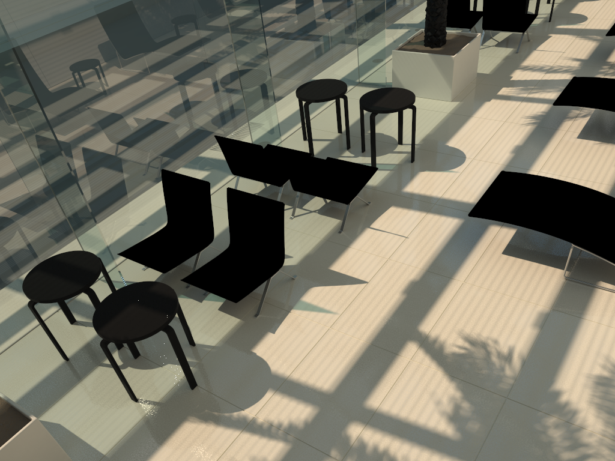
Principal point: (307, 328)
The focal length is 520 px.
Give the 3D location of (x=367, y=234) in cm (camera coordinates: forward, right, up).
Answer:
(580, 67, 104)

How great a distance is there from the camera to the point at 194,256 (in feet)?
19.3

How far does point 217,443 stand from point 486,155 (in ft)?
16.5

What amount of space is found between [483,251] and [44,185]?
4329mm

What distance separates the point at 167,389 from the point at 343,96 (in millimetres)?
4476

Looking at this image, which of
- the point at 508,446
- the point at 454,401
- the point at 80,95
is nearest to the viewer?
the point at 508,446

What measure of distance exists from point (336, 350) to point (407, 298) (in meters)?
0.93

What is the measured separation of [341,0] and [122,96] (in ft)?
13.7

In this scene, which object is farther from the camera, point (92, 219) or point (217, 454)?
point (92, 219)

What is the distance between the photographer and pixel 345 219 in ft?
19.2

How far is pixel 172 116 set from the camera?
5864 millimetres

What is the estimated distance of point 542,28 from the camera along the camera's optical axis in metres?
9.65

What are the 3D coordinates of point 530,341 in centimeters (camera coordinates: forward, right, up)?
(446, 189, -12)

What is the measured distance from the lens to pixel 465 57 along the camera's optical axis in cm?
780

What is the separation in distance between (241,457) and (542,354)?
260cm

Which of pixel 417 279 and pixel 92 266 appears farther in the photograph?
pixel 417 279

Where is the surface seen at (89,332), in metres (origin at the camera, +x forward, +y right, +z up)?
(5.19, -2.16, -0.05)

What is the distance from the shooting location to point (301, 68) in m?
7.44

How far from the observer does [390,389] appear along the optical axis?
4.28 m

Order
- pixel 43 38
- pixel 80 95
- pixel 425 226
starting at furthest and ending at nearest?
pixel 425 226 → pixel 80 95 → pixel 43 38

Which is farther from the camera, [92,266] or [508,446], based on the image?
[92,266]

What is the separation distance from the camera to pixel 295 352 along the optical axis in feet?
15.4

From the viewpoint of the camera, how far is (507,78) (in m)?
8.28
